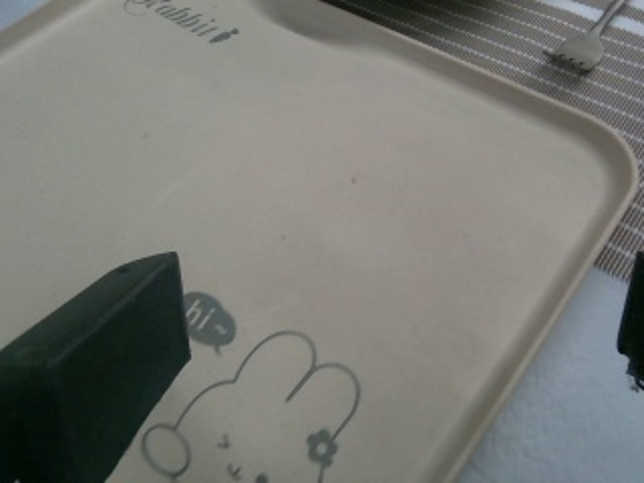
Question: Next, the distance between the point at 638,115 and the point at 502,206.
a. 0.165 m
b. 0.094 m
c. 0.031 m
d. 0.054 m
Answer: b. 0.094 m

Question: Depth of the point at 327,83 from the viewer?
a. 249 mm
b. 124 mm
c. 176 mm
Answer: a. 249 mm

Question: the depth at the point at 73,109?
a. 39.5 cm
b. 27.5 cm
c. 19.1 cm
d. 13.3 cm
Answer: b. 27.5 cm

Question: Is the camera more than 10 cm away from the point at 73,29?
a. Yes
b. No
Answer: a. Yes

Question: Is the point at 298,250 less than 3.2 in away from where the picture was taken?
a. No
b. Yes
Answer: a. No

